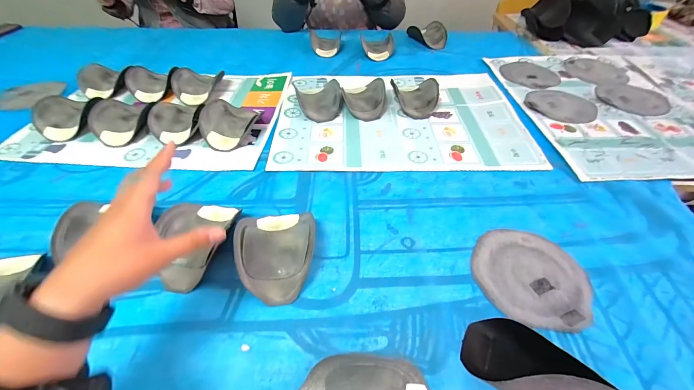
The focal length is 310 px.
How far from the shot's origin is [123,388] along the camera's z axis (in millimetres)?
332

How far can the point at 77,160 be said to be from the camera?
64.2 cm

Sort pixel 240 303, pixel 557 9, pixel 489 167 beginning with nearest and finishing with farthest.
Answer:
pixel 240 303
pixel 489 167
pixel 557 9

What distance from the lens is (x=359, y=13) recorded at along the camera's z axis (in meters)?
1.24

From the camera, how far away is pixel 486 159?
60.8 centimetres

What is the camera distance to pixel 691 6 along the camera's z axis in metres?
1.30

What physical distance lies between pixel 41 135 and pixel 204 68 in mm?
445

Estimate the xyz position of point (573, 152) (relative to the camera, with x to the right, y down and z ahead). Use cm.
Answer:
(45.5, -8.5, 62.2)

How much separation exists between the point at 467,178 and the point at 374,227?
8.44 inches

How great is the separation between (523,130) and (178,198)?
27.62 inches

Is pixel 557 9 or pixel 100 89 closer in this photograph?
pixel 100 89

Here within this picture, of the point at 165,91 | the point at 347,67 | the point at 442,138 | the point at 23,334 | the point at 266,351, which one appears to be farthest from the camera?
the point at 347,67

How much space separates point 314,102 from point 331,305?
50.4 centimetres

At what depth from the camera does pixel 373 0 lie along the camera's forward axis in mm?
1081

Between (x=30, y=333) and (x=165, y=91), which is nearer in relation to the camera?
(x=30, y=333)

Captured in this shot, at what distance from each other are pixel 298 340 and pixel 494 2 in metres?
2.12

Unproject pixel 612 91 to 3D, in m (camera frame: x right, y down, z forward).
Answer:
(0.714, -0.279, 0.833)

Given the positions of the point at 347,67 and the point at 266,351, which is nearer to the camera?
the point at 266,351

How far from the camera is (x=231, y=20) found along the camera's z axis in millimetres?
1642

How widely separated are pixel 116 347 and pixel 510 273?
50.9 cm

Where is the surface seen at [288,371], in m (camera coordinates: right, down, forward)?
(-0.066, 0.197, 0.346)

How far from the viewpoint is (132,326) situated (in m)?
0.38

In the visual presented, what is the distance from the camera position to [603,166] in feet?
1.92
